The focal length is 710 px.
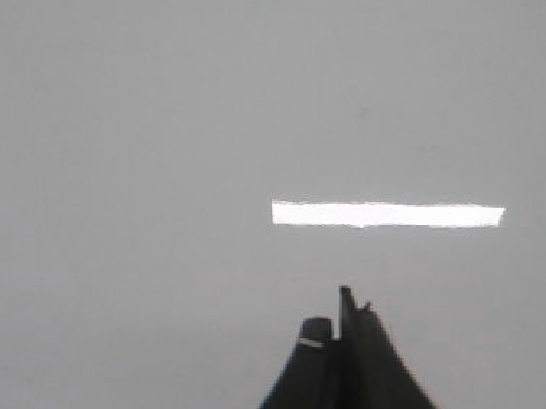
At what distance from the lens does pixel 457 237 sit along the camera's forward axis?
359 mm

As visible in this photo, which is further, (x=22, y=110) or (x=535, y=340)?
(x=22, y=110)

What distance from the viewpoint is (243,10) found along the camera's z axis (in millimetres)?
378

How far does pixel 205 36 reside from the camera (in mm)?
379

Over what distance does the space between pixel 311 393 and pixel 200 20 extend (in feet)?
1.045

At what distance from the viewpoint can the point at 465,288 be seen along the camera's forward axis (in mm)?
357

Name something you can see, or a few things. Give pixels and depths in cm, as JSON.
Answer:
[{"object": "bare whiteboard", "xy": [236, 32], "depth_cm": 37.8}]

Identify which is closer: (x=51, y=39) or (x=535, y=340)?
(x=535, y=340)

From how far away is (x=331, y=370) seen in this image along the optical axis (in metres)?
0.094

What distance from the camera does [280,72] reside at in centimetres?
37.4

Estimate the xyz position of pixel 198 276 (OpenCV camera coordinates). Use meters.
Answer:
(-0.038, 0.037, 0.368)

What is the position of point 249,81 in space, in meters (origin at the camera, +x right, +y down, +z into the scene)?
(-0.013, -0.065, 0.375)

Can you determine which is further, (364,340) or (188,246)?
(188,246)

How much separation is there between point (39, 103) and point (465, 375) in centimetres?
25.9

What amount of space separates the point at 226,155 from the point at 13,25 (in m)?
0.133

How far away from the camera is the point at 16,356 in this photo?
0.372m

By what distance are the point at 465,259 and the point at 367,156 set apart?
0.073 metres

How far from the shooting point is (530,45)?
36.4cm
